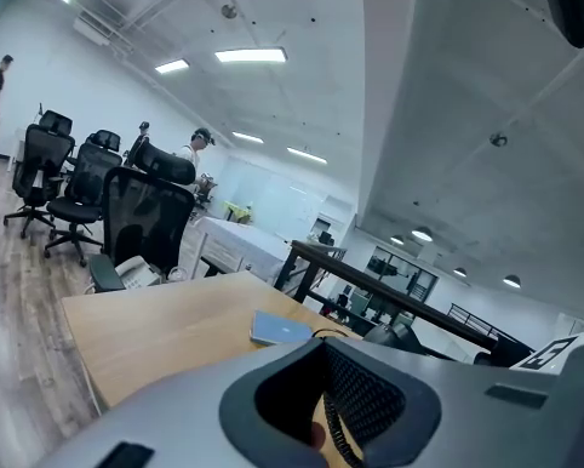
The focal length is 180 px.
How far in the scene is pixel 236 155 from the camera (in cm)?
574.6

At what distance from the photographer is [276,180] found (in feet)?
17.887

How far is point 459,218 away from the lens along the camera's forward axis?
11.431ft

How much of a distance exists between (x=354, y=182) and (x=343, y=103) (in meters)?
2.509

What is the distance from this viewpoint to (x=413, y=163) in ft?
10.224

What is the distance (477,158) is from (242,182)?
18.633 ft

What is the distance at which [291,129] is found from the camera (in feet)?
15.307

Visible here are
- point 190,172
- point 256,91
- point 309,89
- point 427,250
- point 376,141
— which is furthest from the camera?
point 427,250

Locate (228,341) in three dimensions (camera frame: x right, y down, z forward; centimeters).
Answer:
(-17.3, 27.5, 42.8)

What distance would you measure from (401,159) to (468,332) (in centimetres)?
355.8

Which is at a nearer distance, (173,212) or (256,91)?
(173,212)

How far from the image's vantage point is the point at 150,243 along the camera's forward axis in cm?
85.5

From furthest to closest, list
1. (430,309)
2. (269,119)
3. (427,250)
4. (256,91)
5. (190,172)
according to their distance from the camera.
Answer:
(427,250) → (269,119) → (256,91) → (190,172) → (430,309)

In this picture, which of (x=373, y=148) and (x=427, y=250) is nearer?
(x=373, y=148)

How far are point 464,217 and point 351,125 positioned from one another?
3.478 metres

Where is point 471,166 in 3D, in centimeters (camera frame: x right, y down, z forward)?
(296.9, -123.9, 217.0)

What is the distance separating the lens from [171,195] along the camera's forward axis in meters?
0.935

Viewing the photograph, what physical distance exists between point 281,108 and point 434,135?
3.294m

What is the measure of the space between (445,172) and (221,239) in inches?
154.05

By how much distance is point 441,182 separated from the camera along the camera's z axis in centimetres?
300.6

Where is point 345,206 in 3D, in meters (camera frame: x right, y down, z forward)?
(1.579, -0.829, 5.265)

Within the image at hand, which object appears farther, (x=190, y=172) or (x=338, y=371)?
(x=190, y=172)

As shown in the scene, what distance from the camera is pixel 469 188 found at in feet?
8.441
